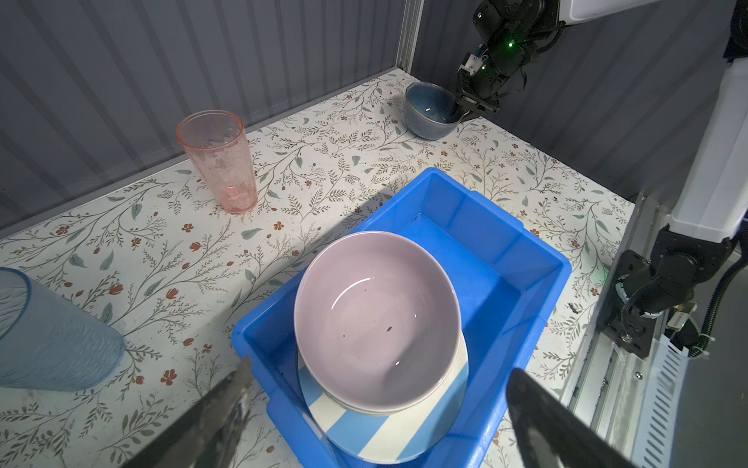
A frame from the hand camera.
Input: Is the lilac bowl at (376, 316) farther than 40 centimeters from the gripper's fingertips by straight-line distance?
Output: No.
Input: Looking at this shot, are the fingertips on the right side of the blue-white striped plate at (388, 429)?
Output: No.
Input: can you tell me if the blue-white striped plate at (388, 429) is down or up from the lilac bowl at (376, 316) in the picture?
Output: down
